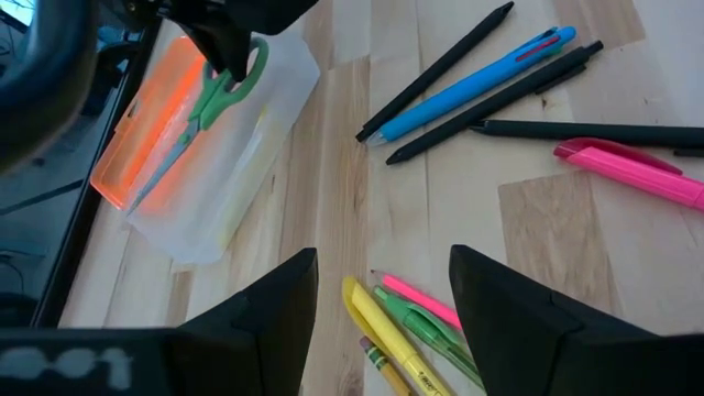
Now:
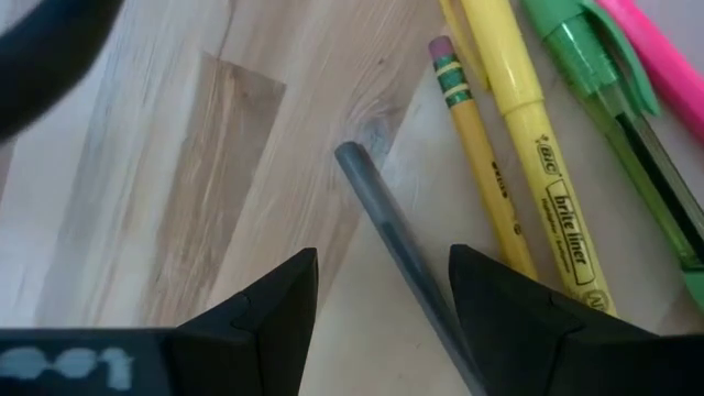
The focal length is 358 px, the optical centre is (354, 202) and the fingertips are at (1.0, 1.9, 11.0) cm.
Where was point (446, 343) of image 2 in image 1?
out of view
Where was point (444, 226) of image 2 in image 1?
out of view
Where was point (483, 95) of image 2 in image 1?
[393, 357]
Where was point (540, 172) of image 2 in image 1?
[429, 391]
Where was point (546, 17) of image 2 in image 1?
[398, 315]
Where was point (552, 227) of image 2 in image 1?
out of view
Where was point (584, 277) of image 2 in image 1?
out of view
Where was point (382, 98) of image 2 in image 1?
[350, 376]
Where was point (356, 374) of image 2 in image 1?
out of view
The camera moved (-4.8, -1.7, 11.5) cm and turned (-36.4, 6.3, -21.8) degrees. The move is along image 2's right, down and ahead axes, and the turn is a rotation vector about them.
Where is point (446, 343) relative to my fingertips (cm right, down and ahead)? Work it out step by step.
In image 1: out of view, so can't triangulate
Depth ~ 11.2 cm
Right of the camera = (x - centre x) * depth / focal length = (446 - 354) * 11.2 / 358 = 2.9 cm
Down from the camera = (y - centre y) * depth / focal length = (343 - 202) * 11.2 / 358 = 4.4 cm
From the fingertips = (right, down, depth) - fingertips = (2.9, 4.4, 11.2) - (1.0, 1.9, 11.0) = (1.9, 2.5, 0.2) cm
Between the fingers? no
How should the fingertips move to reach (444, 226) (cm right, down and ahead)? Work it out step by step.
In image 1: out of view, so can't triangulate
Depth ~ 11.2 cm
Right of the camera = (x - centre x) * depth / focal length = (444 - 354) * 11.2 / 358 = 2.8 cm
Down from the camera = (y - centre y) * depth / focal length = (226 - 202) * 11.2 / 358 = 0.8 cm
From the fingertips = (right, down, depth) - fingertips = (2.8, 0.8, 11.2) - (1.0, 1.9, 11.0) = (1.8, -1.1, 0.2) cm
Between the fingers? maybe
